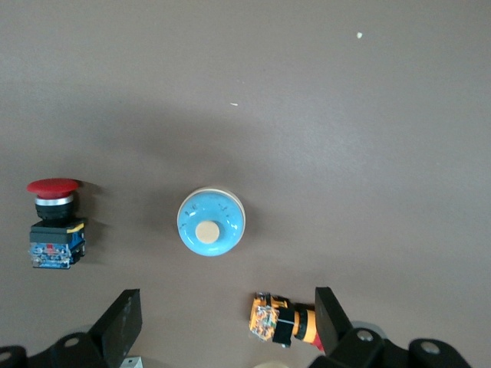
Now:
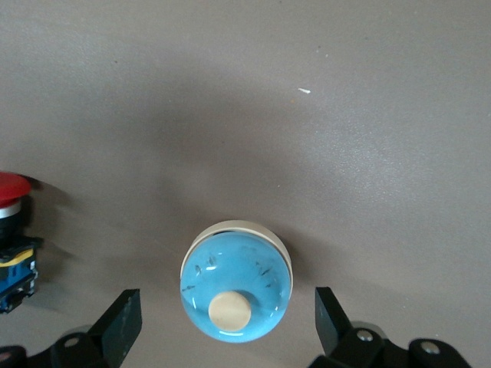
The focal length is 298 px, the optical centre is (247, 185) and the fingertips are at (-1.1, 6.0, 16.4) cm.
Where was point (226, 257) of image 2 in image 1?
[201, 204]
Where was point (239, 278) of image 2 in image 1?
[210, 213]
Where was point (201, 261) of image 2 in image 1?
[188, 208]
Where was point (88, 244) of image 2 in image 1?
[117, 216]
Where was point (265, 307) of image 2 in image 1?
[228, 229]
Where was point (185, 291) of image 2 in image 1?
[181, 228]
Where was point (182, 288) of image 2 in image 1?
[179, 228]
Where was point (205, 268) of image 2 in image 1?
[191, 212]
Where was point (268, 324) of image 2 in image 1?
[231, 239]
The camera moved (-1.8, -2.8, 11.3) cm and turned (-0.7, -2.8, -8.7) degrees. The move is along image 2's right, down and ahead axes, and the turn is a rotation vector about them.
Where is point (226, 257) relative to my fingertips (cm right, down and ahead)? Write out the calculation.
Match in image 1: (201, 204)
Lens distortion: small
Without the rotation = (201, 204) rotated by (0.7, 2.8, 8.7) degrees = (214, 194)
Shift in y = 194 - 257 = -63 px
Pixels from centre = 194 - 185 = 9 px
Depth = (focal length × move down - pixels from centre × move ahead) / shift = (298 × (-2.8) - 9 × 11.3) / (-63) = (-834.4 - 101.7) / (-63) = -936.1 / (-63) = 14.9 cm
Right of the camera = (x - centre x) × depth / focal length = (226 - 247) × 14.9 / 298 = -1.1 cm
Down from the camera = (y - centre y) × depth / focal length = (257 - 185) × 14.9 / 298 = 3.6 cm
From the fingertips = (right, down, depth) - fingertips = (-1.1, 3.6, 14.9) - (-1.1, 6.0, 16.4) = (0.0, -2.4, -1.5) cm
If I closed now, would that point be between the fingertips? no
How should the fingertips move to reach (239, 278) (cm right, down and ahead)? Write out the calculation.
Match in image 1: (210, 213)
Lens distortion: small
Without the rotation = (210, 213) rotated by (0.7, 2.8, 8.7) degrees = (221, 204)
Shift in y = 204 - 278 = -74 px
Pixels from centre = 204 - 185 = 19 px
Depth = (focal length × move down - pixels from centre × move ahead) / shift = (298 × (-2.8) - 19 × 11.3) / (-74) = (-834.4 - 214.7) / (-74) = -1049.1 / (-74) = 14.2 cm
Right of the camera = (x - centre x) × depth / focal length = (239 - 247) × 14.2 / 298 = -0.4 cm
Down from the camera = (y - centre y) × depth / focal length = (278 - 185) × 14.2 / 298 = 4.4 cm
From the fingertips = (right, down, depth) - fingertips = (-0.4, 4.4, 14.2) - (-1.1, 6.0, 16.4) = (0.7, -1.6, -2.2) cm
If I closed now, would that point be between the fingertips? maybe
